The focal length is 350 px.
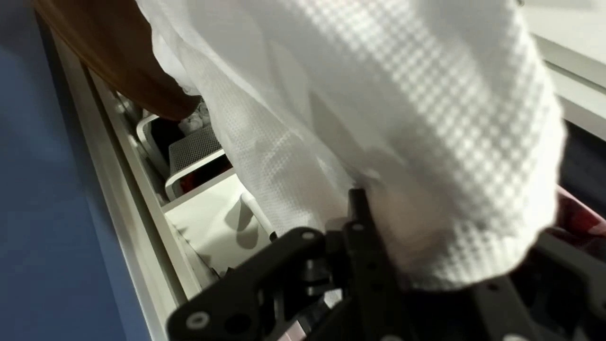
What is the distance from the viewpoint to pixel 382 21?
0.108m

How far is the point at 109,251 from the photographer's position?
1.109 ft

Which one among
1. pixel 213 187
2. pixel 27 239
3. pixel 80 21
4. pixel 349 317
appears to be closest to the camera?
pixel 349 317

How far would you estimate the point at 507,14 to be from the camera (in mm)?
93

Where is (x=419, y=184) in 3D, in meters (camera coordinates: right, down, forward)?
(0.037, 0.004, 0.111)

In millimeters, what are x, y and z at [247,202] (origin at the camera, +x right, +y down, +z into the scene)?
(-103, 55, 630)

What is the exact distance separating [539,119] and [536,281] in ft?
0.182

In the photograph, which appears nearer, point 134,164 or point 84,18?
point 84,18

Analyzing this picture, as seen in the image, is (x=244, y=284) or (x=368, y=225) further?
(x=368, y=225)

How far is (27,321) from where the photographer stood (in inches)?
11.23

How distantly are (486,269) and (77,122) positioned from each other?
577 mm

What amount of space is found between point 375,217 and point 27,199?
40.2cm

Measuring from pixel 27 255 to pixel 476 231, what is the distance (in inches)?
15.32

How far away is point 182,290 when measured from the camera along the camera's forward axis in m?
0.473

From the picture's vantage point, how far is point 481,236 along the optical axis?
0.328 ft

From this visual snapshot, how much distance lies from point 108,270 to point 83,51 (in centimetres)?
25.7

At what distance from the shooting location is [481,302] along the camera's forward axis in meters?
0.087

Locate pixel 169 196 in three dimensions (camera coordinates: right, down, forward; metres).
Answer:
(-0.237, 0.042, 0.612)

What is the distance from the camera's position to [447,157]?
99mm

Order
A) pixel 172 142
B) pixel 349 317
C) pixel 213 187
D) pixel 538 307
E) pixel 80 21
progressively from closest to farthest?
pixel 349 317, pixel 538 307, pixel 80 21, pixel 213 187, pixel 172 142

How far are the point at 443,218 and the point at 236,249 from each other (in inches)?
26.53

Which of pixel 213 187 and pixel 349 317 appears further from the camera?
pixel 213 187

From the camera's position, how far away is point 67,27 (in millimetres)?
381
